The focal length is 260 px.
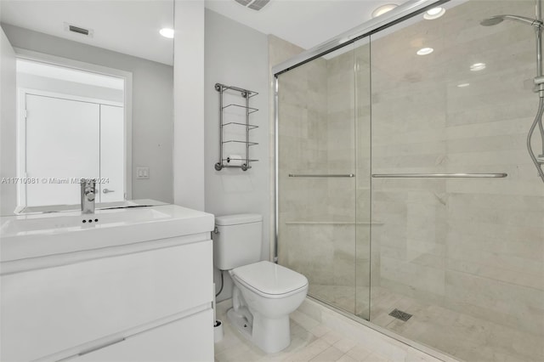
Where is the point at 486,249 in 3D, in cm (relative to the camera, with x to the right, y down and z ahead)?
(133, 42, 162)

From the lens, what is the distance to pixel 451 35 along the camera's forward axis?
64.9 inches

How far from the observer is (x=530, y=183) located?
1442 mm

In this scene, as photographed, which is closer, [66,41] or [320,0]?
[66,41]

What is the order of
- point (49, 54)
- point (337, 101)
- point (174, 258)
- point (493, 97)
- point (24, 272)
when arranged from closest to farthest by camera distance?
point (24, 272) → point (174, 258) → point (49, 54) → point (493, 97) → point (337, 101)

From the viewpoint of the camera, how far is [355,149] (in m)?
1.94

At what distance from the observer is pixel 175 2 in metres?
1.62

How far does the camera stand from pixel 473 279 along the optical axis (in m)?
1.66

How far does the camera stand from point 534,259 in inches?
57.7

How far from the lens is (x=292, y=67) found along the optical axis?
7.08 feet

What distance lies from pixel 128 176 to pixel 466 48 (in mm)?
2180

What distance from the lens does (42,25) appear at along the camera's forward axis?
4.04ft

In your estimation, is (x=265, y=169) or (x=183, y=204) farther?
(x=265, y=169)

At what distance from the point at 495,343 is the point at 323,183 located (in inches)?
55.5

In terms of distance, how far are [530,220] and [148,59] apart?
2.39 meters

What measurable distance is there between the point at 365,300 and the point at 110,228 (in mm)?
1591

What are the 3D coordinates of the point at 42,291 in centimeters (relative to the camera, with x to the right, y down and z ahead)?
(-68, 33, 78)

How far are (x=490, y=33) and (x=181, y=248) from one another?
6.83ft

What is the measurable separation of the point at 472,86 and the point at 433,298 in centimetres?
142

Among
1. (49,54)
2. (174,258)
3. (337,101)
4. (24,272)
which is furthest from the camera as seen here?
(337,101)

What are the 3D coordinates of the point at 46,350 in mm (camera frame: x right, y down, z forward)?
(-679, 510, 783)

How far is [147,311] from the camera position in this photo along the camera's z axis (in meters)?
0.95

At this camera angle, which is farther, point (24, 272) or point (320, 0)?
point (320, 0)
